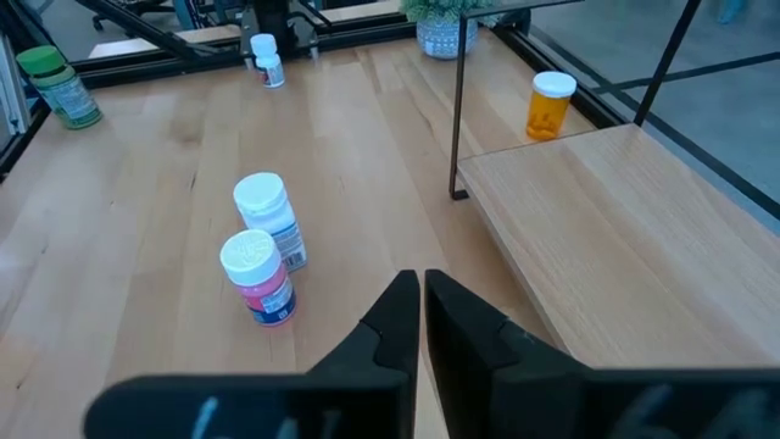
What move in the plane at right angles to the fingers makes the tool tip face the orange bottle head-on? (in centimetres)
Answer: 16.6 right and 1.9 up
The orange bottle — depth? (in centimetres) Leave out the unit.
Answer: 43.1
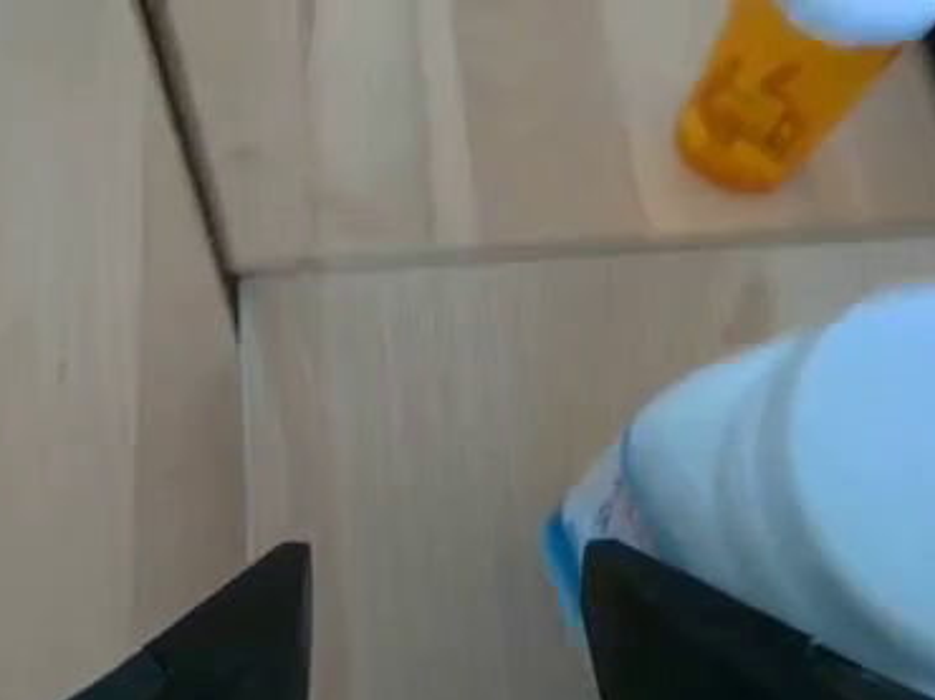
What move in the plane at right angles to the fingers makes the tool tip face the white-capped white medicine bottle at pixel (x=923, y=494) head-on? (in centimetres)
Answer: 4.0 right and 2.6 up
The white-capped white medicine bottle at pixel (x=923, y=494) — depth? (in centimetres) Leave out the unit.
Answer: 7.5
